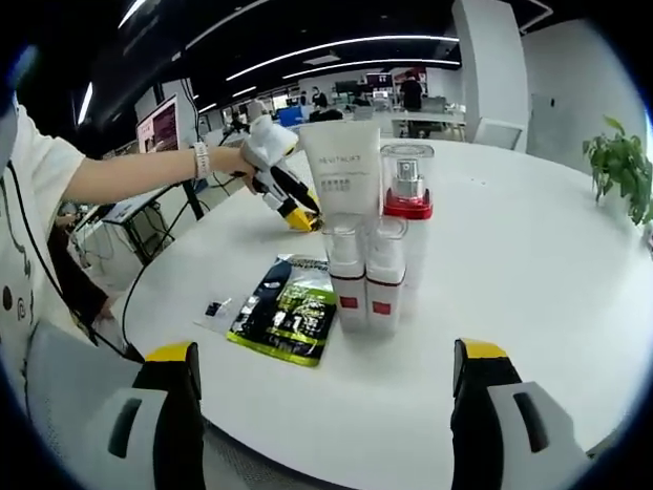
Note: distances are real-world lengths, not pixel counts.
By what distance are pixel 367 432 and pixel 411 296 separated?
12.8 cm

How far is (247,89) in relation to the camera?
13.715ft

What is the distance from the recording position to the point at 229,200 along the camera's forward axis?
0.591m

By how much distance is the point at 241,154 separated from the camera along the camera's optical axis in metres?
0.314

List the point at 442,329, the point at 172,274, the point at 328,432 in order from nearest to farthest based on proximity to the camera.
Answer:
the point at 328,432 < the point at 442,329 < the point at 172,274

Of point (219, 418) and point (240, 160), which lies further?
point (240, 160)

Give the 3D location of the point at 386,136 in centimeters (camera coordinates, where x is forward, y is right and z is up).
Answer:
(204.4, 62.2, 111.8)

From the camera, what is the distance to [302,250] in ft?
1.119

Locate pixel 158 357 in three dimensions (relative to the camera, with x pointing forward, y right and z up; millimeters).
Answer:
(70, -77, -51)

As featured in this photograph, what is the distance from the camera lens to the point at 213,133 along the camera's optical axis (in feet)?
9.566

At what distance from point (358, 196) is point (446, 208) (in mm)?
300

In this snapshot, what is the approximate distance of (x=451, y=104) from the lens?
3.577 meters

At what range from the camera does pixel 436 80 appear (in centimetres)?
358.0

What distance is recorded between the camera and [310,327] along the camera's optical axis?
0.728ft

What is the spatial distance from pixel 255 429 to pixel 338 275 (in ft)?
0.523

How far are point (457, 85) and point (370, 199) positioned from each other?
5717 mm

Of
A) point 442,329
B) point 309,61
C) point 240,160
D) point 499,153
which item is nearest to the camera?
point 442,329

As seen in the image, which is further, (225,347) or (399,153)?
(225,347)

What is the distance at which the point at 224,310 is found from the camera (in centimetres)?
26.2

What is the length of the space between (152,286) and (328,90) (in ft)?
18.174

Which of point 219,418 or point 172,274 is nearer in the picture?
point 219,418

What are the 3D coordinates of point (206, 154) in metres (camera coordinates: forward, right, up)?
(0.290, -0.187, 0.141)

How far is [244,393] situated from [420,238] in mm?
211
